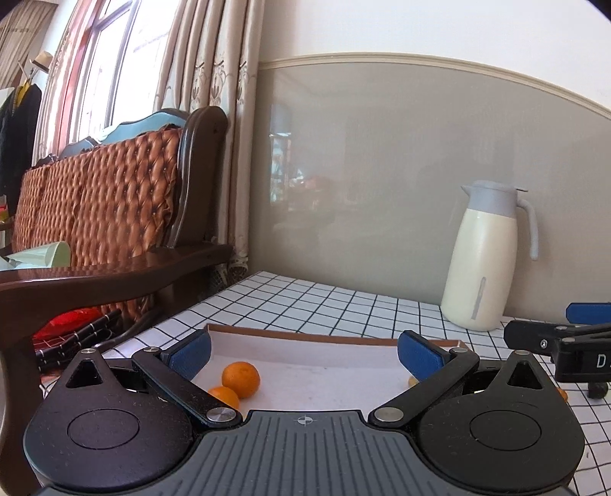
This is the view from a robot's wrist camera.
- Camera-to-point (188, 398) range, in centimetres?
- 6.5 centimeters.
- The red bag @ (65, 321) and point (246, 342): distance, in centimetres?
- 52.6 centimeters.
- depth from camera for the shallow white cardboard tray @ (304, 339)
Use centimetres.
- 33.2 centimeters.
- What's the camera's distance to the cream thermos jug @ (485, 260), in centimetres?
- 42.6 centimeters.
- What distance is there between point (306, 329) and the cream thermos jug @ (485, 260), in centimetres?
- 33.0 centimeters.
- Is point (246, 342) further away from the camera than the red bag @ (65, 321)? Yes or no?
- No.
